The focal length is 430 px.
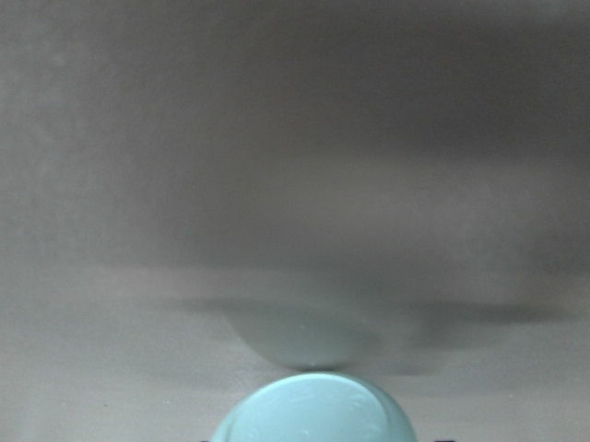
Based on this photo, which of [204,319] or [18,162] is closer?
[18,162]

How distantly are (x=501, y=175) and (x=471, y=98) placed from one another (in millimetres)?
15

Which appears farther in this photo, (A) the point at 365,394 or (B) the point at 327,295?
(A) the point at 365,394

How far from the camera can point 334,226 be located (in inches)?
2.71

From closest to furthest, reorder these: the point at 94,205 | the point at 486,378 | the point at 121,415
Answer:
1. the point at 94,205
2. the point at 486,378
3. the point at 121,415

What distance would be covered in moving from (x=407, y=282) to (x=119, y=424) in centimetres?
22.9

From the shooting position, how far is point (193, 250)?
7.5 cm

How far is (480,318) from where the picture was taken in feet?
0.321

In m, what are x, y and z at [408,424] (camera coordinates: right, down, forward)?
(0.035, 0.061, 0.131)

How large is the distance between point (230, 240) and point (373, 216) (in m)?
0.024

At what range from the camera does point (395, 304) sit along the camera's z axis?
92mm

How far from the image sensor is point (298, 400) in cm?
12.4

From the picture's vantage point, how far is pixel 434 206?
0.212 feet

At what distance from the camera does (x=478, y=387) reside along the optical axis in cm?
15.4

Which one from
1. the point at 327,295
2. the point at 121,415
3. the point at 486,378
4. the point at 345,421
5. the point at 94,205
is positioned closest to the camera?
the point at 94,205

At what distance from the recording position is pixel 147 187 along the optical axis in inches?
2.44

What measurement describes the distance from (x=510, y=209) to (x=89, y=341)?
0.360 ft

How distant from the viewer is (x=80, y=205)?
66mm

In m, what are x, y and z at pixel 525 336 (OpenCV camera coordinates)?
(0.057, 0.028, 0.107)

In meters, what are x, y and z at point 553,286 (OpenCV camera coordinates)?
(0.050, 0.012, 0.084)

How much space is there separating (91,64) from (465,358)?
0.119m

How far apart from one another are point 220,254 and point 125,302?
0.108 ft

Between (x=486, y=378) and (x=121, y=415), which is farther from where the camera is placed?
(x=121, y=415)
